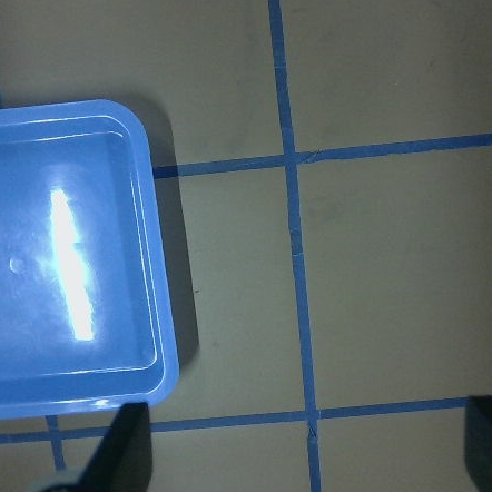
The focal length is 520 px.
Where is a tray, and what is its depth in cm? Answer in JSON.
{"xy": [39, 316], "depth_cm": 47.1}
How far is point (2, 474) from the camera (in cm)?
50.4
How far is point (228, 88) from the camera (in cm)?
43.5
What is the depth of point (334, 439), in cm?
49.2
